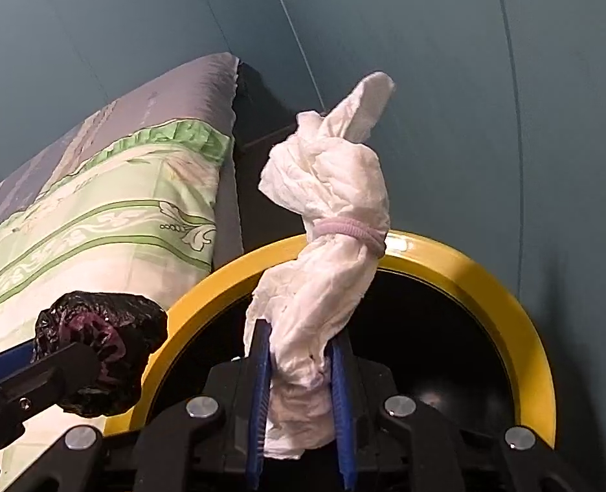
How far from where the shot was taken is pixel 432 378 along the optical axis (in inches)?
10.09

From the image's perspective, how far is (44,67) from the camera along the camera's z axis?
134.0 centimetres

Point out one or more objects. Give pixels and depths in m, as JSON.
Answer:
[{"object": "green floral cover", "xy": [92, 221], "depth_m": 0.510}]

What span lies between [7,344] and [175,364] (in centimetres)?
32.9

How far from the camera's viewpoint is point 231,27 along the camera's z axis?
1410 millimetres

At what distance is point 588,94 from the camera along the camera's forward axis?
0.131 m

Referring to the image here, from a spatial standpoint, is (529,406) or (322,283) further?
(529,406)

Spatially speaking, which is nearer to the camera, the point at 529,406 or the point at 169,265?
the point at 529,406

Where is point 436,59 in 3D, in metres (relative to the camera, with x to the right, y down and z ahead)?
(0.111, -0.153, 0.289)

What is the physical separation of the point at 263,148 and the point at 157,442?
1.660 meters

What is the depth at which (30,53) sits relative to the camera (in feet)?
4.202

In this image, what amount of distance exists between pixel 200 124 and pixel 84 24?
102.6cm

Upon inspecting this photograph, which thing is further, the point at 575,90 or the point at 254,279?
the point at 254,279

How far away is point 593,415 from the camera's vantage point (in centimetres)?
21.0

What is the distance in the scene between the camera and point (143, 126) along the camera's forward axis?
943 millimetres

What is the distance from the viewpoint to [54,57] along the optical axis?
1.324m

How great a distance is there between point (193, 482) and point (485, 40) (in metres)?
0.252

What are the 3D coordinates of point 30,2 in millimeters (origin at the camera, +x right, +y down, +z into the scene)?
(-1147, -1005, 1141)
